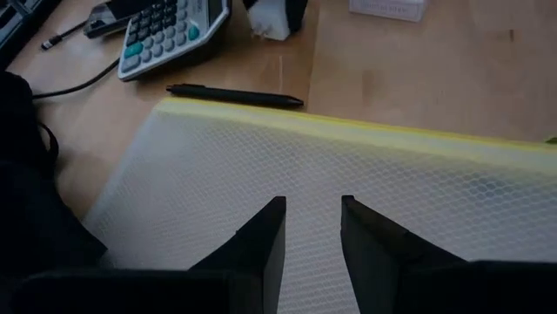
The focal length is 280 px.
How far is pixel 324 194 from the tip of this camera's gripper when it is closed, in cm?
8.5

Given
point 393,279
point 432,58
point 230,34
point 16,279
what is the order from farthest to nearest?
point 230,34 > point 432,58 > point 16,279 > point 393,279

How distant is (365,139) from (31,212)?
0.732 ft

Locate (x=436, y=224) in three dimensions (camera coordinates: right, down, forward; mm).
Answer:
(92, 38, 165)

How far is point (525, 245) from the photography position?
0.489 feet

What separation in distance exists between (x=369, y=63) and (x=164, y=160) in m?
0.194

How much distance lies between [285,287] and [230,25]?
0.279m

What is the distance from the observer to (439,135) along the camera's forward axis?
0.592 feet

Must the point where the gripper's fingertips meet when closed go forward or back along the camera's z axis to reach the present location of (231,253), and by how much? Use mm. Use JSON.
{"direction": "back", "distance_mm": 46}

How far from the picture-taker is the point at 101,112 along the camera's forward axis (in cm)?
30.4

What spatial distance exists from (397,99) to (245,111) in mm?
118

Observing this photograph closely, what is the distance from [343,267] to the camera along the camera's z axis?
0.167 metres

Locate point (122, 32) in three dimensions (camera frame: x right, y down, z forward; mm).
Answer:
(-214, -172, 377)

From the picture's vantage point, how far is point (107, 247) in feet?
0.712

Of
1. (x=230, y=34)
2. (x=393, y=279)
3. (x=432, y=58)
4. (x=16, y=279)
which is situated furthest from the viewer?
(x=230, y=34)

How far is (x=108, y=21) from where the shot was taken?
1.175 ft

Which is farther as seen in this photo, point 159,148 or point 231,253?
point 159,148

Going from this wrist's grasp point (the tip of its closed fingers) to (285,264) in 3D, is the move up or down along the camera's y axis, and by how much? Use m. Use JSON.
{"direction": "down", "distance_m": 0.047}

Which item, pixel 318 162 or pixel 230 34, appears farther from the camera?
pixel 230 34

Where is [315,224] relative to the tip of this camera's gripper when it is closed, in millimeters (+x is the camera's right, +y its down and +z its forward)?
(12, 23, 74)

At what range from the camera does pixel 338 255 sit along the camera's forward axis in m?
0.171

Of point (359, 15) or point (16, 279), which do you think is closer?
point (16, 279)

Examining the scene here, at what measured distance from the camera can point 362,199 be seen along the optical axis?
0.184 m

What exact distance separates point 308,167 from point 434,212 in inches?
3.34

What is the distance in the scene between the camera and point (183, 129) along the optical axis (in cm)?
25.1

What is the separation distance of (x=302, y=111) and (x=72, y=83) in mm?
310

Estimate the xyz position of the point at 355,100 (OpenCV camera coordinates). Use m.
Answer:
(0.059, -0.047, 0.223)
